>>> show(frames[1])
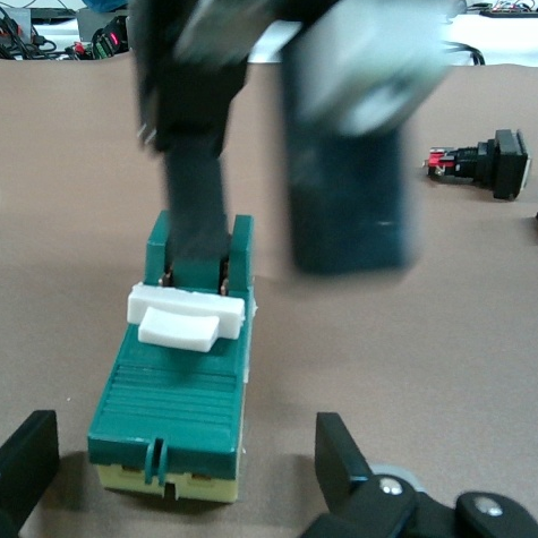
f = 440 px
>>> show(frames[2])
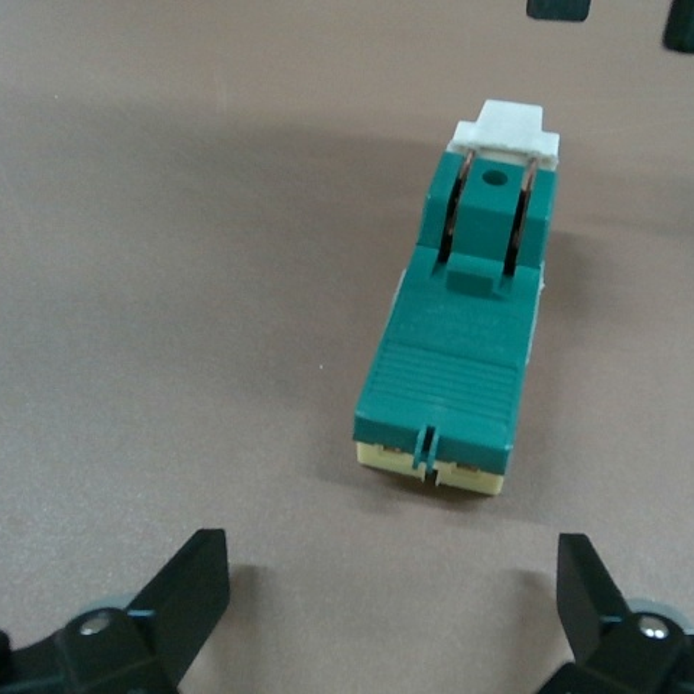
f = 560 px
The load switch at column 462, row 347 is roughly 0.04 m across.
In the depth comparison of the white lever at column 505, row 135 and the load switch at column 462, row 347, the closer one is the load switch.
